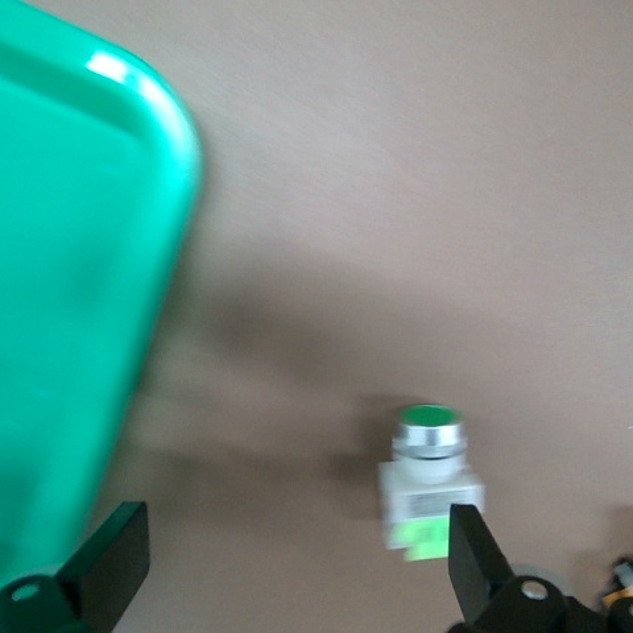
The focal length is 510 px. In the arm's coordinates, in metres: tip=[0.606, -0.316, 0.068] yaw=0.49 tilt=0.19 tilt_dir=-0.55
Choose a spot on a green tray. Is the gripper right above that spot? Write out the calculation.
Green tray: at (54, 150)
Going straight down, the gripper lands at: (294, 417)
Offset right in the image ~ -0.091 m
Offset up in the image ~ 0.119 m
Image right, in the arm's axes = (cos(yaw), sin(yaw)) = (cos(0.49), sin(0.49)) = (0.882, 0.471)
Image up, in the arm's axes = (-sin(yaw), cos(yaw)) = (-0.471, 0.882)
Move = offset right * image right + offset up * image up = -0.091 * (0.882, 0.471) + 0.119 * (-0.471, 0.882) = (-0.136, 0.062) m
Goal = tip + move = (0.606, -0.316) + (-0.136, 0.062) = (0.470, -0.254) m
Distance to move = sqrt((-0.136)**2 + 0.062**2) = 0.149 m
Lined up (within 0.02 m)? 0.149 >= 0.02, so no
